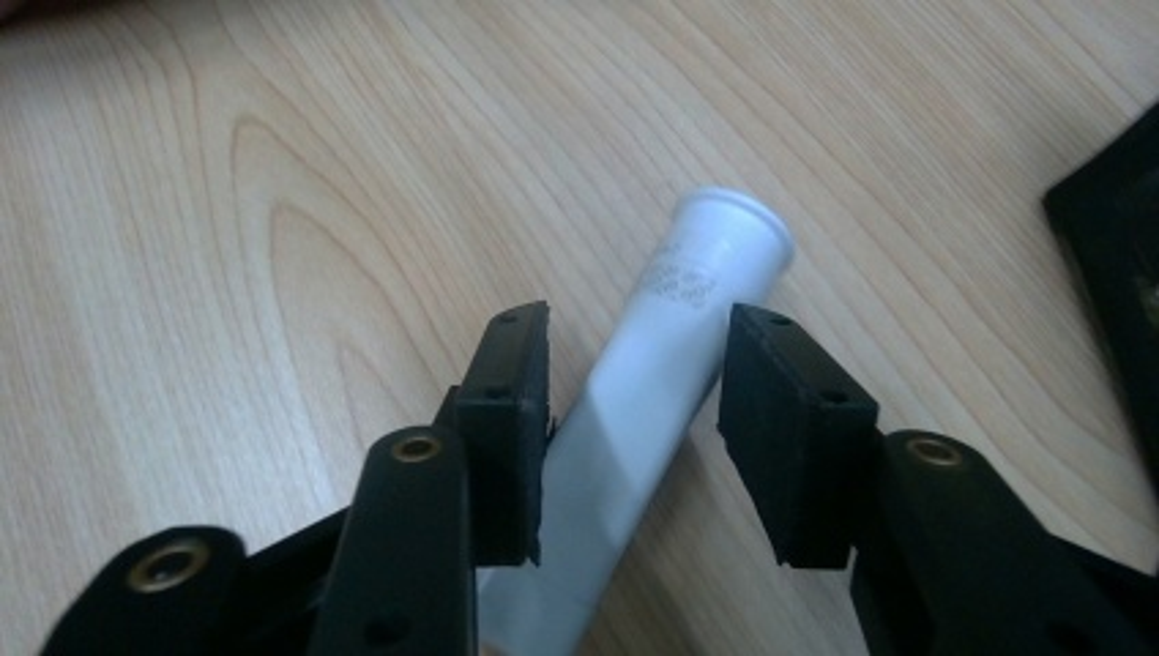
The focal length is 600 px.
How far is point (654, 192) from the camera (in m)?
0.143
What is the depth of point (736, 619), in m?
0.109
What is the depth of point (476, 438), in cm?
7.1
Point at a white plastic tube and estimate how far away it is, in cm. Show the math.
Location: (712, 258)
Edges: (577, 399), (673, 451)
Size in the image = √((673 − 577)² + (451 − 399)²) = 109 px
True size ≈ 1.7 cm
Distance = focal length × true size / size in the image = 600 × 1.7 / 109 = 9.4 cm
